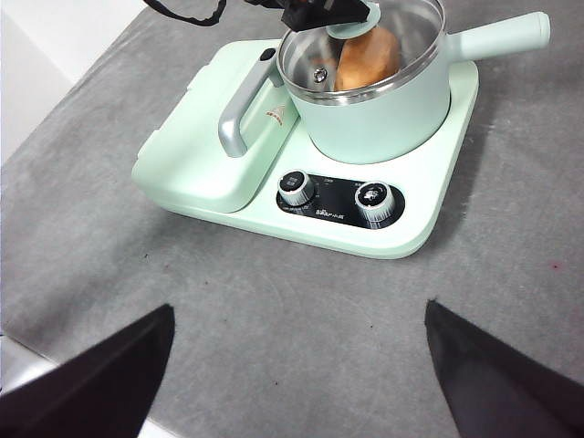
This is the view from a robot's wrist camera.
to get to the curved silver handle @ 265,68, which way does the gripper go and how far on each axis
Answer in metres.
left: 0.037; up: 0.061; forward: 0.367
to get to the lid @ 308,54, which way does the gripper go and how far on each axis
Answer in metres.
right: 0.009; up: 0.075; forward: 0.329
